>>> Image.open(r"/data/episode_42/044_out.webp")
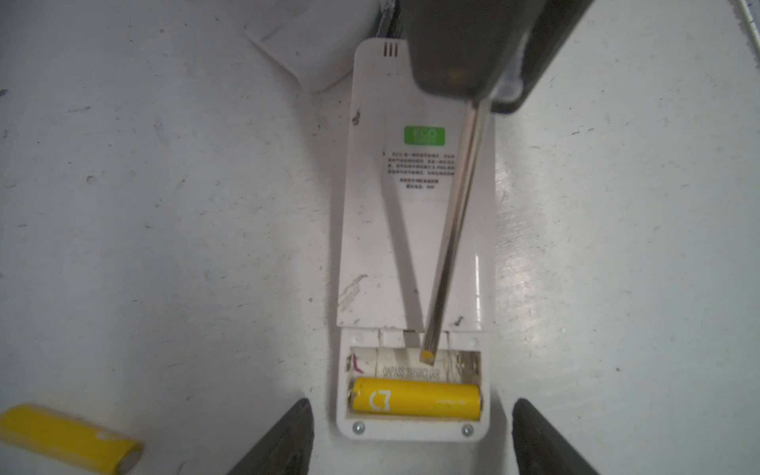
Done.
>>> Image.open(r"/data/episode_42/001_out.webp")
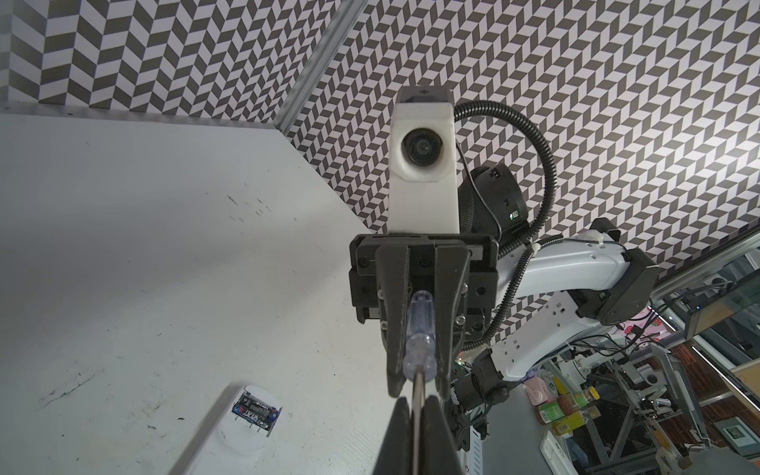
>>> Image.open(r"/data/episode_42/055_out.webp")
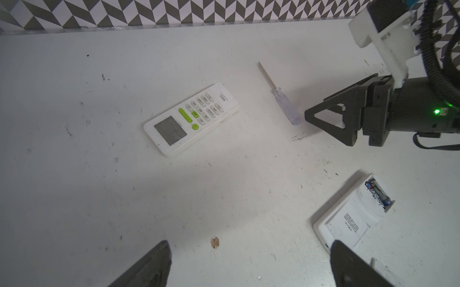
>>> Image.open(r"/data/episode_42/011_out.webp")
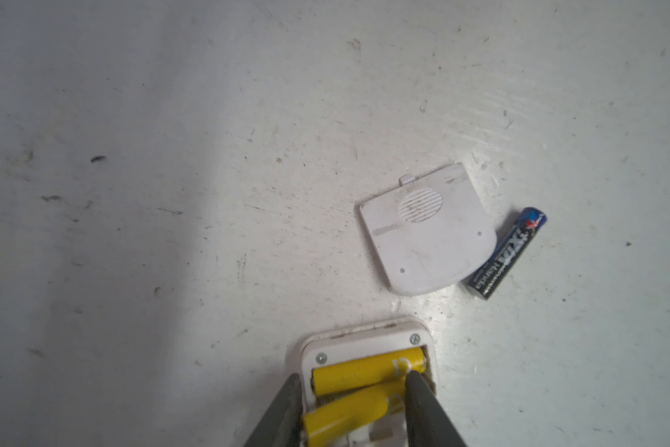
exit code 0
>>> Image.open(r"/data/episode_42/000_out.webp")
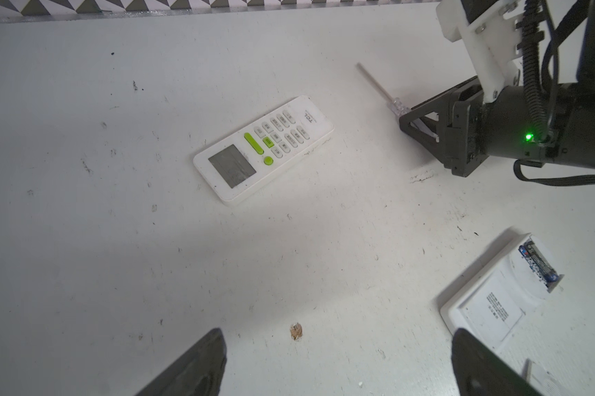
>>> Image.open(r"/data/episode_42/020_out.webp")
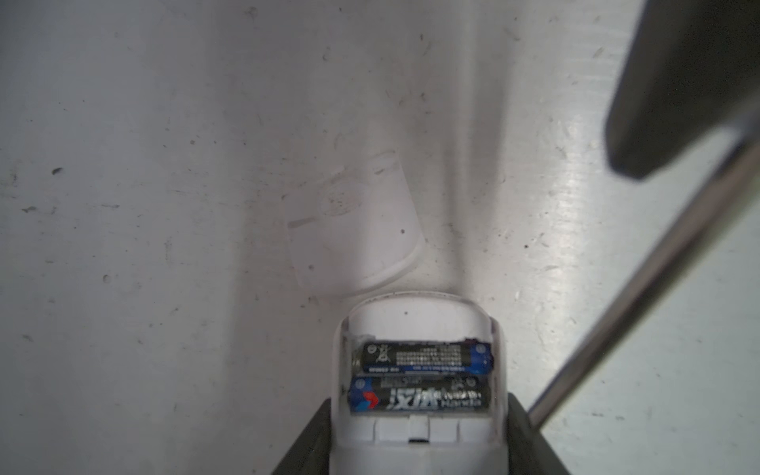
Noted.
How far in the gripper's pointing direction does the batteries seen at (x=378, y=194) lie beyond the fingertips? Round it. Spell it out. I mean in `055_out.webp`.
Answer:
Fourteen centimetres
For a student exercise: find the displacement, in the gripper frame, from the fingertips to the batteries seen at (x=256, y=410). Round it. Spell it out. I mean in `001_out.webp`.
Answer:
Left: seventeen centimetres, then down: twenty centimetres, then forward: fourteen centimetres
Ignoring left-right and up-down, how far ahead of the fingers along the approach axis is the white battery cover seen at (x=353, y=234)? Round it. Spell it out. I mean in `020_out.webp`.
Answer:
Three centimetres
